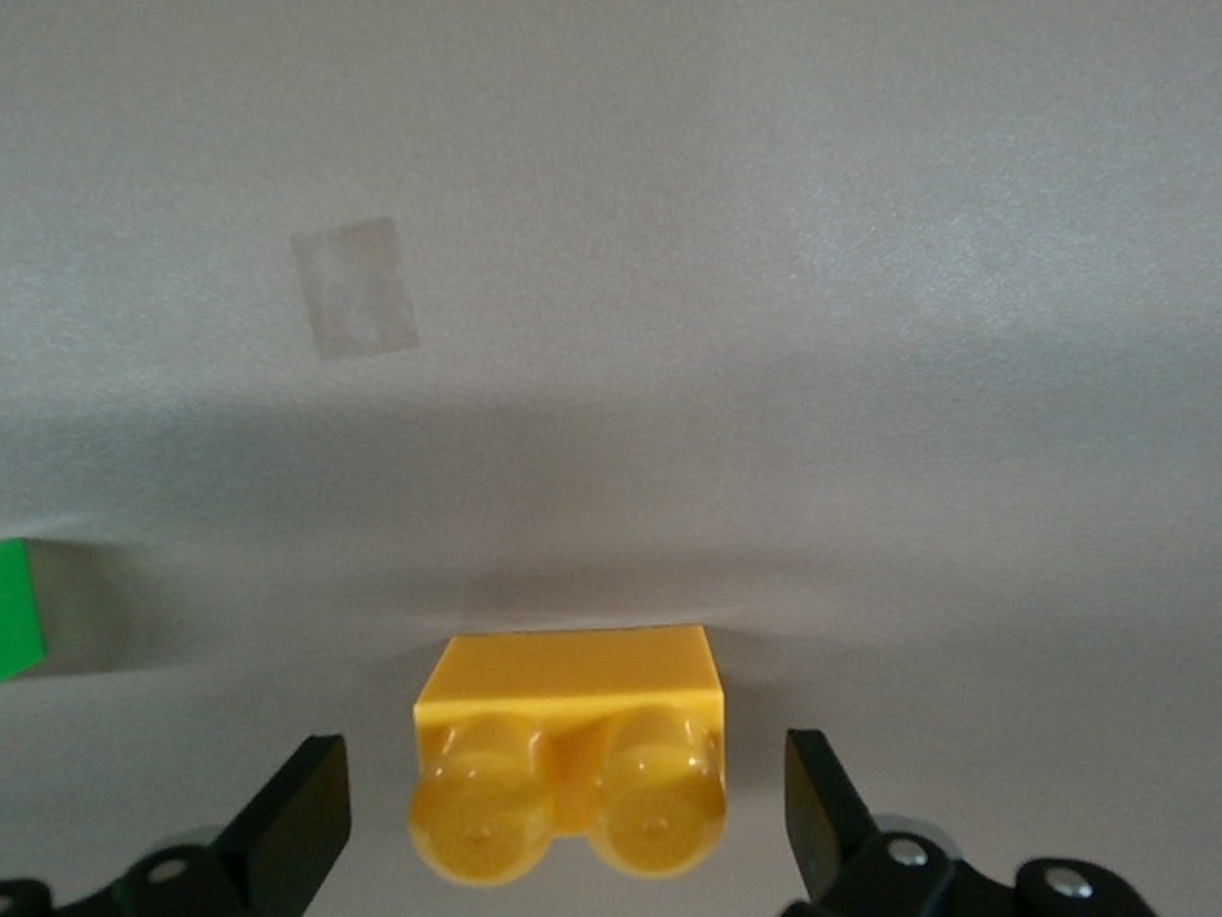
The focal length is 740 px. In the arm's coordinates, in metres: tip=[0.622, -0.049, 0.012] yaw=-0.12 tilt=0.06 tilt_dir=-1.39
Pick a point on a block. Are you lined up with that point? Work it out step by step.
Block: pixel (566, 734)
Where the gripper would land: (570, 746)
Error right in the picture ≈ 0.000 m
Error up in the picture ≈ 0.010 m
Picture right, in the arm's axes = (cos(yaw), sin(yaw)) = (cos(-0.12), sin(-0.12)) = (0.993, -0.120)
Picture up, in the arm's axes = (-sin(yaw), cos(yaw)) = (0.120, 0.993)
Move = error right · picture right + error up · picture up = 0.000 · (0.993, -0.120) + 0.010 · (0.120, 0.993) = (0.001, 0.010) m
Goal = tip + move = (0.622, -0.049) + (0.001, 0.010) = (0.623, -0.039) m
Distance to move = √(0.001² + 0.010²) = 0.010 m
Lined up (within 0.02 m)? 0.010 < 0.02, so yes
